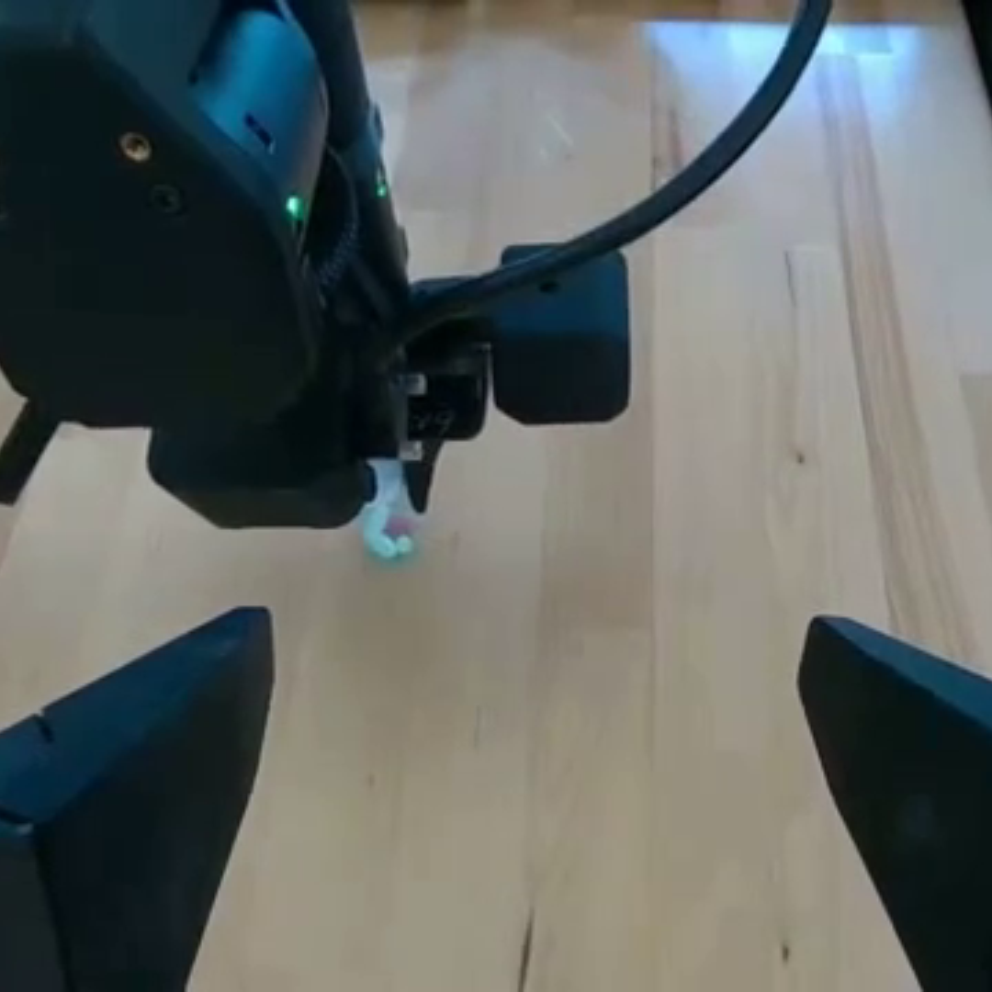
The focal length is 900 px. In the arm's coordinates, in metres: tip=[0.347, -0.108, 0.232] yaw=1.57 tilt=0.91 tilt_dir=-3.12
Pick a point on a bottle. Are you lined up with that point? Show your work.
Bottle: at (392, 530)
Going straight down, the gripper lands at: (507, 923)
Gap right in the image: about -0.046 m
Gap up in the image: about 0.153 m
Image right, in the arm's axes = (cos(yaw), sin(yaw)) = (cos(1.57), sin(1.57)) = (0.001, 1.000)
Image up, in the arm's axes = (-sin(yaw), cos(yaw)) = (-1.000, 0.001)
Move = gap right * image right + gap up * image up = -0.046 * (0.001, 1.000) + 0.153 * (-1.000, 0.001) = (-0.153, -0.046) m
New position = tip + move = (0.347, -0.108) + (-0.153, -0.046) = (0.194, -0.154) m
Length of the move = sqrt((-0.153)^2 + (-0.046)^2) = 0.160 m
Lined up (within 0.02 m)? 0.160 >= 0.02, so no
